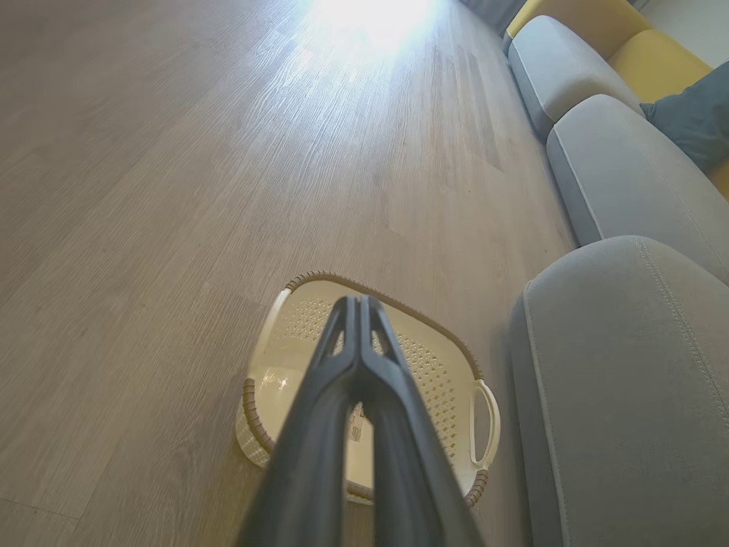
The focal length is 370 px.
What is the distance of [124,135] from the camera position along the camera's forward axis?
2.035 feet

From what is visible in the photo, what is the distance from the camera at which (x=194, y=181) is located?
2.101 ft

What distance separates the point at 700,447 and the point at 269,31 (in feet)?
4.256

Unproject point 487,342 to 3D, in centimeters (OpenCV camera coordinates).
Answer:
(25.6, 14.4, 78.2)

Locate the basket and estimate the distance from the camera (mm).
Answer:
(450, 380), 538 mm

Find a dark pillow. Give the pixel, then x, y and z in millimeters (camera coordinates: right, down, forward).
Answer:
(721, 115), at (1414, -628, 1382)

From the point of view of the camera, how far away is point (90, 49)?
68.7 centimetres

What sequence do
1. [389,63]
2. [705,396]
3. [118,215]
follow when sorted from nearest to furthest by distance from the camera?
[705,396]
[118,215]
[389,63]

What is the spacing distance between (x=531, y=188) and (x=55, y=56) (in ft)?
4.478

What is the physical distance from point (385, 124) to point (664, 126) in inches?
51.63

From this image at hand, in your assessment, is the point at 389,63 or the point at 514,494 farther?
the point at 389,63

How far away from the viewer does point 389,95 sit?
1.207 metres

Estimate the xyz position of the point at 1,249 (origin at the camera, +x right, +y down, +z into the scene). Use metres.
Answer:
(-0.446, -0.029, 0.444)

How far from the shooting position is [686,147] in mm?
1431

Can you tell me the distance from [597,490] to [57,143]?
90.2 centimetres

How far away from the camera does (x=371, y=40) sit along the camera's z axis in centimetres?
141.0

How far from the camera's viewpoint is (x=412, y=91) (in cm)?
131.8

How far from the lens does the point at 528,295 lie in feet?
2.396

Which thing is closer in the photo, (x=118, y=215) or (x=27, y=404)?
(x=27, y=404)
